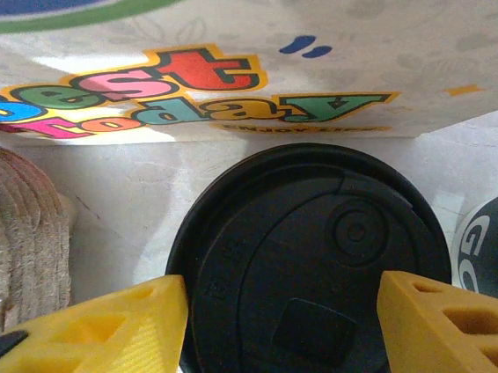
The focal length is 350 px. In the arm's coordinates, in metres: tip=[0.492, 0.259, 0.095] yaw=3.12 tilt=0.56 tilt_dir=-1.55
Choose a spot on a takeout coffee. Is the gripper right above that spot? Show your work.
Takeout coffee: at (306, 259)
Where the gripper would land: (281, 292)
Offset right in the image ≈ 0.007 m
Offset up in the image ≈ 0.009 m
Image right, in the arm's axes = (cos(yaw), sin(yaw)) = (cos(3.12), sin(3.12)) = (-1.000, 0.022)
Image up, in the arm's axes = (-sin(yaw), cos(yaw)) = (-0.022, -1.000)
Move = offset right × image right + offset up × image up = 0.007 × (-1.000, 0.022) + 0.009 × (-0.022, -1.000) = (-0.007, -0.009) m
Target = tip + move = (0.492, 0.259) + (-0.007, -0.009) = (0.485, 0.250) m
Distance to move = √((-0.007)² + (-0.009)²) = 0.011 m
Lined up (within 0.02 m)? 0.011 < 0.02, so yes
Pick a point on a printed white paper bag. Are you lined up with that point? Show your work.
Printed white paper bag: at (289, 48)
Where the gripper would land: (281, 292)
Offset right in the image ≈ 0.003 m
Offset up in the image ≈ 0.052 m
Image right, in the arm's axes = (cos(yaw), sin(yaw)) = (cos(3.12), sin(3.12)) = (-1.000, 0.022)
Image up, in the arm's axes = (-sin(yaw), cos(yaw)) = (-0.022, -1.000)
Move = offset right × image right + offset up × image up = 0.003 × (-1.000, 0.022) + 0.052 × (-0.022, -1.000) = (-0.004, -0.052) m
Target = tip + move = (0.492, 0.259) + (-0.004, -0.052) = (0.488, 0.207) m
Distance to move = √((-0.004)² + (-0.052)²) = 0.052 m
Lined up (within 0.02 m)? 0.052 ≥ 0.02, so no
